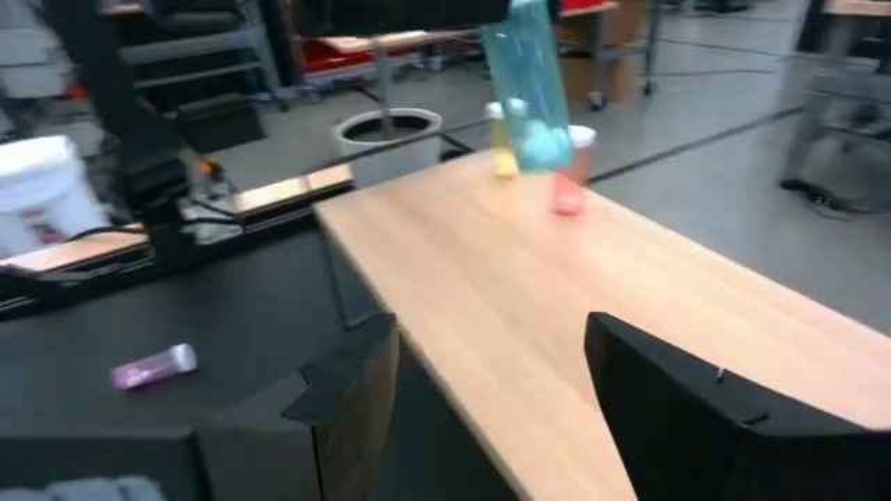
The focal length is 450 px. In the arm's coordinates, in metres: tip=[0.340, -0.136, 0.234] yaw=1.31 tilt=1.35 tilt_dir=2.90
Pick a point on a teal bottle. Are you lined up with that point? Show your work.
Teal bottle: at (529, 86)
Going straight down, the gripper lands: below the picture
Error right in the picture ≈ 0.021 m
Error up in the picture ≈ 0.079 m
Picture right, in the arm's axes = (cos(yaw), sin(yaw)) = (cos(1.31), sin(1.31)) = (0.258, 0.966)
Picture up, in the arm's axes = (-sin(yaw), cos(yaw)) = (-0.966, 0.258)
Move = error right × picture right + error up × picture up = 0.021 × (0.258, 0.966) + 0.079 × (-0.966, 0.258) = (-0.071, 0.041) m
Goal = tip + move = (0.340, -0.136) + (-0.071, 0.041) = (0.269, -0.095) m
Distance to move = √((-0.071)² + 0.041²) = 0.082 m
Lined up (within 0.02 m)? 0.082 ≥ 0.02, so no
